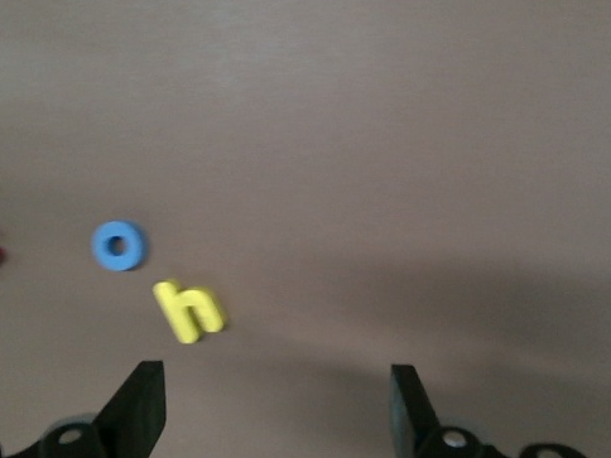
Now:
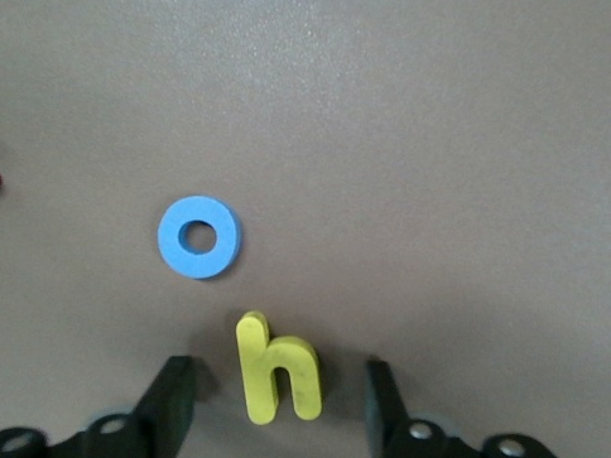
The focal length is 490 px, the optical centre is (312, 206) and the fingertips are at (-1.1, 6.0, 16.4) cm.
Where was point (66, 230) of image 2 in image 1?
[46, 267]
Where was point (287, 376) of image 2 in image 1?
[195, 309]
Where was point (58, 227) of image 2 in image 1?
[42, 267]
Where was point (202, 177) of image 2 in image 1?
[113, 208]
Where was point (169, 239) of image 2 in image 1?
[99, 251]
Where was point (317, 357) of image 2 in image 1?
[214, 295]
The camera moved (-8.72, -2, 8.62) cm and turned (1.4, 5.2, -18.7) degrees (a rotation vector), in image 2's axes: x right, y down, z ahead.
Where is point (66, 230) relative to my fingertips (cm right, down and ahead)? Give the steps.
Match in image 1: (46, 267)
Lens distortion: small
Without the rotation = (46, 267) rotated by (-1.4, -5.2, 18.7) degrees = (-22, 182)
Shift in x = -22 - 66 = -88 px
Pixels from centre = -22 - 312 = -334 px
Depth = (focal length * move right - pixels from centre * move ahead) / shift = (490 * (-8.72) - (-334) * 8.62) / (-88) = (-4272.8 - (-2879.08)) / (-88) = -1393.72 / (-88) = 15.8 cm
Right of the camera = (x - centre x) * depth / focal length = (66 - 312) * 15.8 / 490 = -7.9 cm
Down from the camera = (y - centre y) * depth / focal length = (230 - 206) * 15.8 / 490 = 0.8 cm
Offset = (right, down, depth) - fingertips = (-7.9, 0.8, 15.8) - (-1.1, 6.0, 16.4) = (-6.8, -5.2, -0.6) cm
If I closed now, would that point be between the fingertips? no
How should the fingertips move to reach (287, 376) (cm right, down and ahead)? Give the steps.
Match in image 1: (195, 309)
Lens distortion: small
Without the rotation = (195, 309) rotated by (-1.4, -5.2, 18.7) degrees = (117, 273)
Shift in x = 117 - 287 = -170 px
Pixels from centre = 117 - 312 = -195 px
Depth = (focal length * move right - pixels from centre * move ahead) / shift = (490 * (-8.72) - (-195) * 8.62) / (-170) = (-4272.8 - (-1680.9)) / (-170) = -2591.9 / (-170) = 15.2 cm
Right of the camera = (x - centre x) * depth / focal length = (287 - 312) * 15.2 / 490 = -0.8 cm
Down from the camera = (y - centre y) * depth / focal length = (376 - 206) * 15.2 / 490 = 5.3 cm
Offset = (right, down, depth) - fingertips = (-0.8, 5.3, 15.2) - (-1.1, 6.0, 16.4) = (0.3, -0.7, -1.2) cm
If I closed now, would that point be between the fingertips? yes
